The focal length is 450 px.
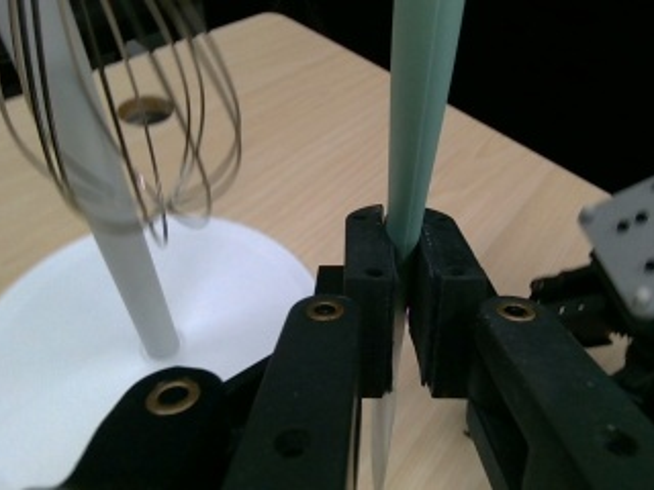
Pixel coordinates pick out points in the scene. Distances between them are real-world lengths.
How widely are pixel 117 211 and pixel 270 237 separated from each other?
0.156 meters

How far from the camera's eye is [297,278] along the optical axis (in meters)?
0.315

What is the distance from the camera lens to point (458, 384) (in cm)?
8.6

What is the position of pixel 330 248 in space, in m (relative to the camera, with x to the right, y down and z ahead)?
(0.003, 0.002, 0.350)

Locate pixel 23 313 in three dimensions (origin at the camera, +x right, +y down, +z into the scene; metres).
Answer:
(-0.182, 0.041, 0.284)

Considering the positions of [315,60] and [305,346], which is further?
[315,60]

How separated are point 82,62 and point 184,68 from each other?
379 mm

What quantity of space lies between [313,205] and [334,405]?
328mm

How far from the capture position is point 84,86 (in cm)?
14.7

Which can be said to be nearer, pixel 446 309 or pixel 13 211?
pixel 446 309

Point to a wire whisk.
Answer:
(119, 113)

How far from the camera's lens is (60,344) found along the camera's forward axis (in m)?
0.275

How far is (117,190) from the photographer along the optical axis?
0.590 feet

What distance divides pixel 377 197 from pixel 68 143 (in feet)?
0.886

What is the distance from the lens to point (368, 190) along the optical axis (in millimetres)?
396

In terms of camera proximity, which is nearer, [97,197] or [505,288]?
[97,197]

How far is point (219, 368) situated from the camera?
272 millimetres

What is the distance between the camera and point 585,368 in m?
0.058
